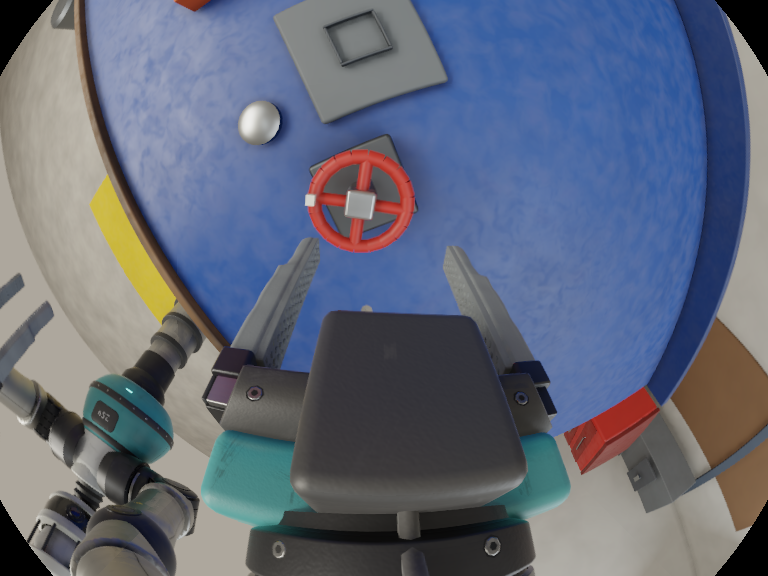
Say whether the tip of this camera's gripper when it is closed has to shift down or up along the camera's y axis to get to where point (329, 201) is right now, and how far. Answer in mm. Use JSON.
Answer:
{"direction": "up", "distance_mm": 58}

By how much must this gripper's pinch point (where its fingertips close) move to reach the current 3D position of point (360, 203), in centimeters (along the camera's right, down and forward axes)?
(-2.1, -5.4, 6.4)

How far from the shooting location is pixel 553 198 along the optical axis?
361 millimetres

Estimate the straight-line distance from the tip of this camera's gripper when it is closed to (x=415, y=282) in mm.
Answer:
277

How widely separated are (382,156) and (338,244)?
0.095m

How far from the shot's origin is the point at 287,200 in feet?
1.181

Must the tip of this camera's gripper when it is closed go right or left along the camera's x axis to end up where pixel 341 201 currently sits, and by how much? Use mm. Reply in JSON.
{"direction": "left", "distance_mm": 39}

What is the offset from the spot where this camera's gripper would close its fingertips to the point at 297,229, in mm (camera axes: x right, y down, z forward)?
(-132, -67, 217)

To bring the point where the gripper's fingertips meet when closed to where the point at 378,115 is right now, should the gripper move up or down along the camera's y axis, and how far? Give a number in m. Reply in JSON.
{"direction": "up", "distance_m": 0.209}

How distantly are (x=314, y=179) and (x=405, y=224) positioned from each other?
9.6 cm

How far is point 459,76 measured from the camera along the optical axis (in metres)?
0.271

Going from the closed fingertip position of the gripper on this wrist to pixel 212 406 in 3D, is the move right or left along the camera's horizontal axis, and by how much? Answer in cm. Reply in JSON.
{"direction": "left", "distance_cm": 4.8}

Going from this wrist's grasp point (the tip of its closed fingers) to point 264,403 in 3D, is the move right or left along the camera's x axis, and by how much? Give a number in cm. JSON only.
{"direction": "left", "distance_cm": 2.7}

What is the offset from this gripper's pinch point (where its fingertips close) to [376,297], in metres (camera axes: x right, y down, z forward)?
(-0.012, 0.039, 0.285)

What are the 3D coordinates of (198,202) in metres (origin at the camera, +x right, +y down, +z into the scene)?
(-0.308, -0.142, 0.348)

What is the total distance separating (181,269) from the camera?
1.342ft

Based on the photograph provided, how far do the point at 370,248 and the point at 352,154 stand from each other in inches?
3.66

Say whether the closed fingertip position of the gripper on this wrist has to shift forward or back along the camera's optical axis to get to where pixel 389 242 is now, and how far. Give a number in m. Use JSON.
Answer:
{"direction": "forward", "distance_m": 0.090}

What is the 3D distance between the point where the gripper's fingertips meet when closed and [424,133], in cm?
24.7

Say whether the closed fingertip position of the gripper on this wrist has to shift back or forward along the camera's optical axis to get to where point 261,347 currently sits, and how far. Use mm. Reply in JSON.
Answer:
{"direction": "back", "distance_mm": 86}
